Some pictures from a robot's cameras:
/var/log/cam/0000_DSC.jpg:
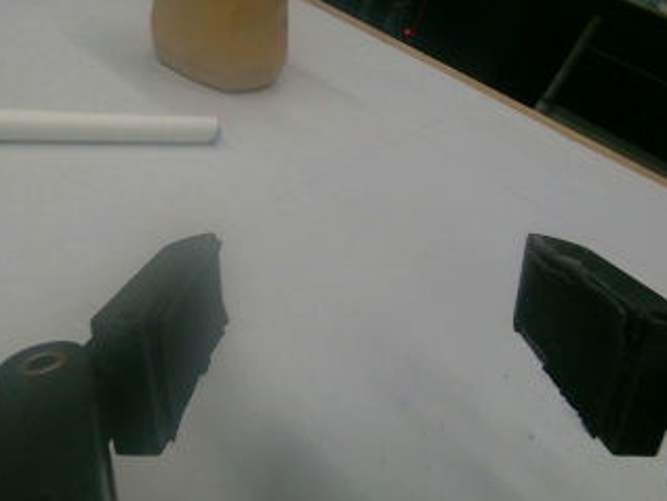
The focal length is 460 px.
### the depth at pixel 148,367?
67 millimetres

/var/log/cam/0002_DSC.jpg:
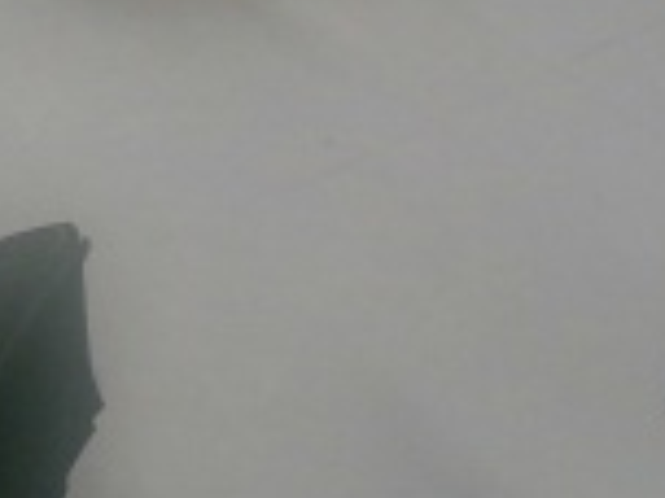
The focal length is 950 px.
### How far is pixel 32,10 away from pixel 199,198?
73 millimetres

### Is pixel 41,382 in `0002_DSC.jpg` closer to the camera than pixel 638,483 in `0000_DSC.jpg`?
yes

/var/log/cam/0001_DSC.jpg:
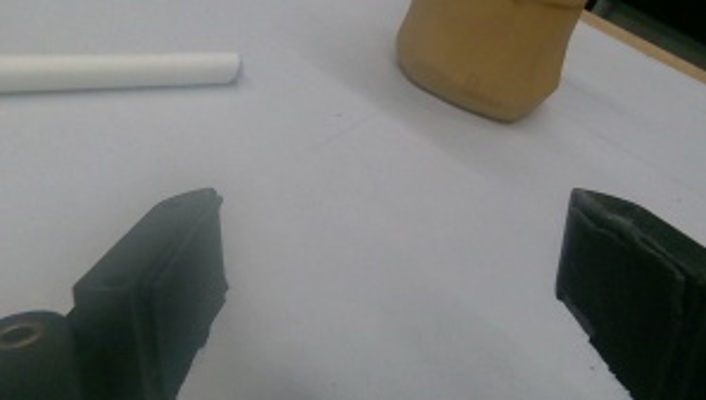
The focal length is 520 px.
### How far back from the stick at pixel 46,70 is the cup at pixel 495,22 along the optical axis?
36 millimetres

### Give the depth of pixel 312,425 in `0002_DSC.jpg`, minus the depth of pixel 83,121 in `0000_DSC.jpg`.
-38 millimetres

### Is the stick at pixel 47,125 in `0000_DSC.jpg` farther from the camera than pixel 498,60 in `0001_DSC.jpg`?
no

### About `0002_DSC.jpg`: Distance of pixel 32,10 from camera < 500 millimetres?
yes

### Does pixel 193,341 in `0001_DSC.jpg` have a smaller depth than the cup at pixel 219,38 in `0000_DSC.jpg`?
yes

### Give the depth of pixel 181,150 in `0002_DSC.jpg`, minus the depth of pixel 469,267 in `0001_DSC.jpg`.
28 millimetres

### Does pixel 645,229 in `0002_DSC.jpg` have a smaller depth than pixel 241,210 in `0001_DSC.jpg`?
no

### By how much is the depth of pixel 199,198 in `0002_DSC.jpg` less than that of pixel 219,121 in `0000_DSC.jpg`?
53 millimetres

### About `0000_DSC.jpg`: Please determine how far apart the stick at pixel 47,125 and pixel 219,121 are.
84 millimetres

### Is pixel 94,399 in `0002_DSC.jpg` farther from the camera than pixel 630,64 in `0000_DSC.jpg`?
no

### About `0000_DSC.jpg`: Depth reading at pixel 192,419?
126 millimetres

